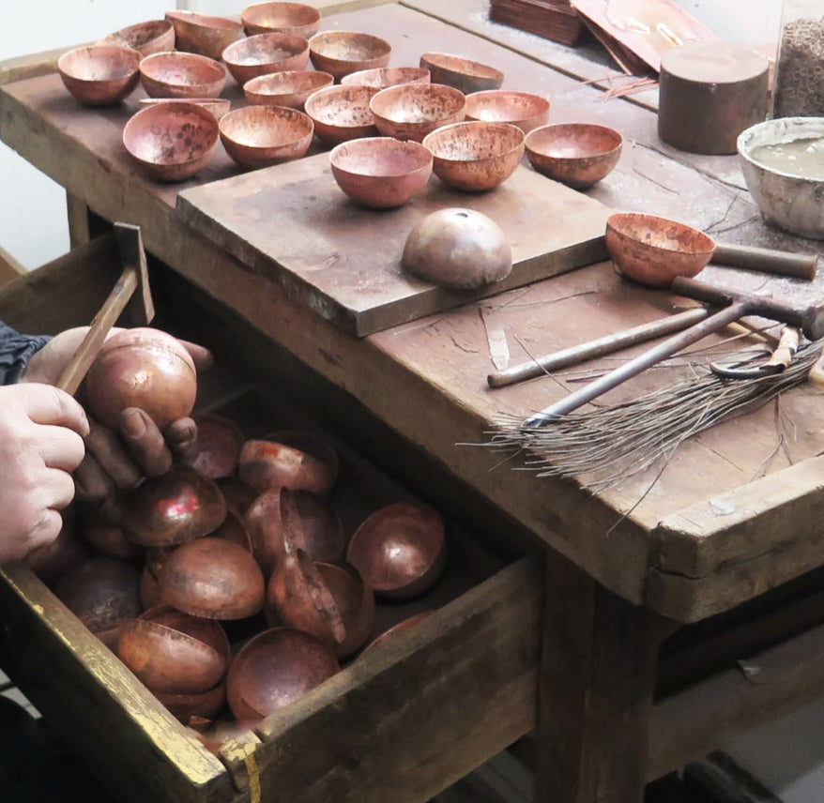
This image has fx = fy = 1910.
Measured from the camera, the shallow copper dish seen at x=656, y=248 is 1.45 m away.
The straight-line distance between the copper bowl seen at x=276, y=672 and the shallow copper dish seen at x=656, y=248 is 0.43 m.
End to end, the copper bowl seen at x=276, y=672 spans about 0.08 m.
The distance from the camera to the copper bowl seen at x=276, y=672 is 1.39 m.
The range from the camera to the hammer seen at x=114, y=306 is 1.49 m.
